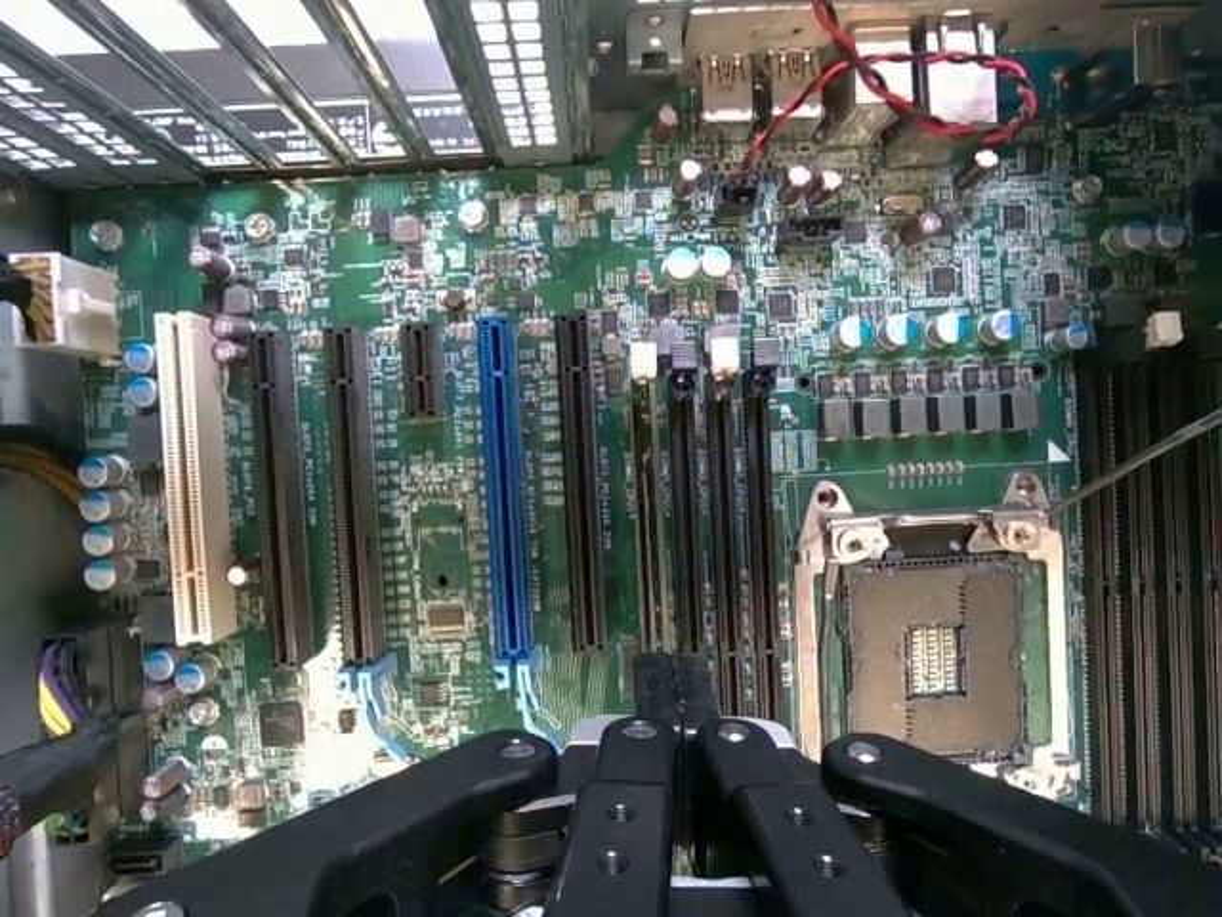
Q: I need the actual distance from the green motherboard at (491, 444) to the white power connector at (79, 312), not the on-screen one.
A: 109 mm
